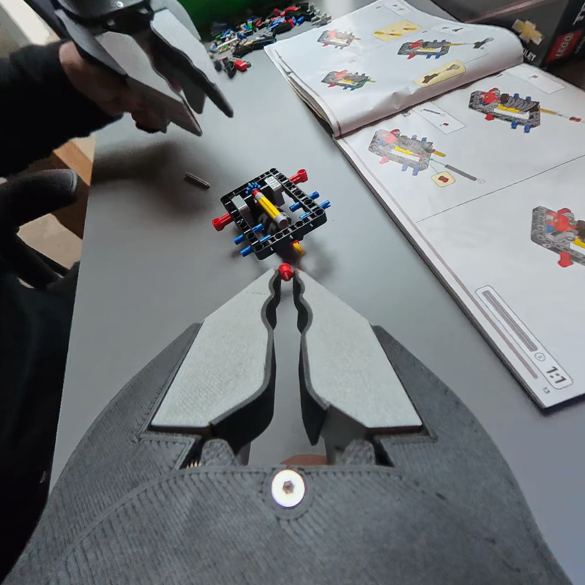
the point at column 351, row 124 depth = 0.27 m
the point at column 453, row 158 depth from viewpoint = 0.23 m
the point at column 272, row 302 depth (from camera) = 0.11 m
the point at column 134, row 0 range from camera = 0.23 m
